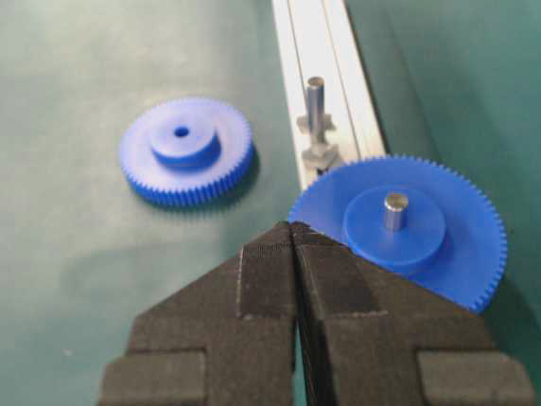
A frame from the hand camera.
is the spot at (49,253) more distant from the lens than the spot at (505,41)
(yes/no)
Answer:
no
Give the depth of the spot at (6,356) relative to the camera.
Answer:
About 374 millimeters from the camera.
Measure how far the spot at (99,373) and the spot at (6,356) are from each other.
Answer:
That's roughly 64 millimeters.
As seen in the photo, which lies farther from the camera: the spot at (330,98) or the spot at (99,373)?
Answer:
Probably the spot at (330,98).
